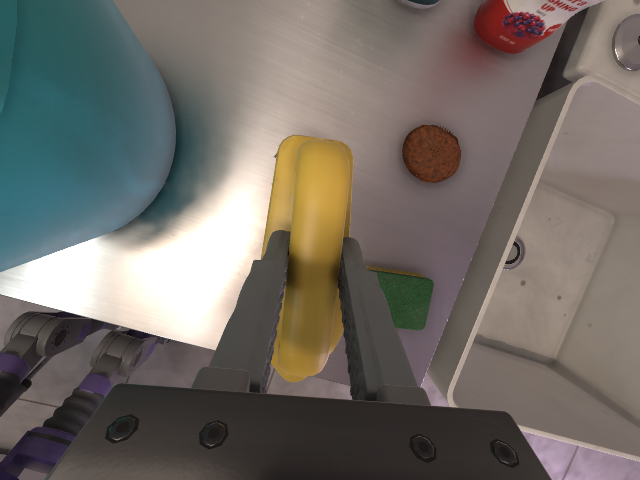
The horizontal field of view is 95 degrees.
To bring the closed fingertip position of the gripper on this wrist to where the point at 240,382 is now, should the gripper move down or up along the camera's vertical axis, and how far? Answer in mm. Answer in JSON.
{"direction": "down", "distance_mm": 29}

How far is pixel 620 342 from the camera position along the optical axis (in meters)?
0.679

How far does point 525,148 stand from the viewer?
1.377 ft

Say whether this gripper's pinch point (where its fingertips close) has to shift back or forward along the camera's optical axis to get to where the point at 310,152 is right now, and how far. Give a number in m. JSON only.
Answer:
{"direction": "back", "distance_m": 0.029}

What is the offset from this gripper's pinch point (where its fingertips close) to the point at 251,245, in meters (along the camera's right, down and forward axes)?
(-0.077, 0.002, 0.176)

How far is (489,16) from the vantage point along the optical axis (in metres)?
0.320

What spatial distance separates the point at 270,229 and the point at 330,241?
0.056 m

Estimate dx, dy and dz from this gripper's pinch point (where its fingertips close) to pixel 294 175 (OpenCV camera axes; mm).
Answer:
(-12, -44, 11)

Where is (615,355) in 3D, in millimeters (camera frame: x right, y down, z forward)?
(688, 269, 680)

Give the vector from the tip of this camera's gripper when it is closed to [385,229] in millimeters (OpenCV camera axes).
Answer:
(85, -17, 196)

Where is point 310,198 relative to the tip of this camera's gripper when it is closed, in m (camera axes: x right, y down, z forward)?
(-0.001, -0.023, -0.033)

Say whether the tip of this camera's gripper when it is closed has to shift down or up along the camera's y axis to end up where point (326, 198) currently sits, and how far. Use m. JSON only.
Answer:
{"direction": "up", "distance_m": 0.023}

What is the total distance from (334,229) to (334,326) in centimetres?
8.5

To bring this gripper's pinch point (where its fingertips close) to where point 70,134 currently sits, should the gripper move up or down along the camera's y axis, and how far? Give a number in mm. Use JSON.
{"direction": "up", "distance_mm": 55}

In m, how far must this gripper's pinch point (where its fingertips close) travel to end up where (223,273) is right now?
0.211

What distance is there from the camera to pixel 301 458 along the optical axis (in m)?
0.048

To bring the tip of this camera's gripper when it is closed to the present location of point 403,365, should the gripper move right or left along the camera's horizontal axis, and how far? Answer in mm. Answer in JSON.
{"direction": "right", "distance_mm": 27}

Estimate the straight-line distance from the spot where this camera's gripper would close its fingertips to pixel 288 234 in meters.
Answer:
0.018

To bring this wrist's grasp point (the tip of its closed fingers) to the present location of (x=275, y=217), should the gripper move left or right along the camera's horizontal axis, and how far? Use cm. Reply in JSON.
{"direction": "left", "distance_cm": 2.4}

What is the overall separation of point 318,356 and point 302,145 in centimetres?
10.6
